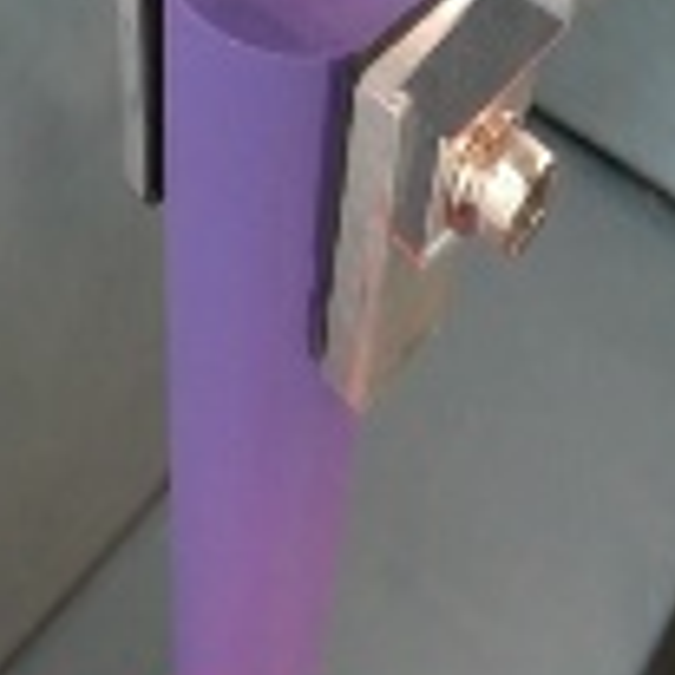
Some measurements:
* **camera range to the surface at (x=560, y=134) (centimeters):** 65
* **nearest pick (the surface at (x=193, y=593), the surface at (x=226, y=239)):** surface at (x=226, y=239)
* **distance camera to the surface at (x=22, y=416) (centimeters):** 44
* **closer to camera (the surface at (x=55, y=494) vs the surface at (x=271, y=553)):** surface at (x=271, y=553)
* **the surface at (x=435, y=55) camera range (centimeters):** 12
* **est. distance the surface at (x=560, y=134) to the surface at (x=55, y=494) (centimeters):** 36
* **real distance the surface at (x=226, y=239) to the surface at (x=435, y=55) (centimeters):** 4
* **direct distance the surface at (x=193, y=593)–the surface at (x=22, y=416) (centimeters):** 26
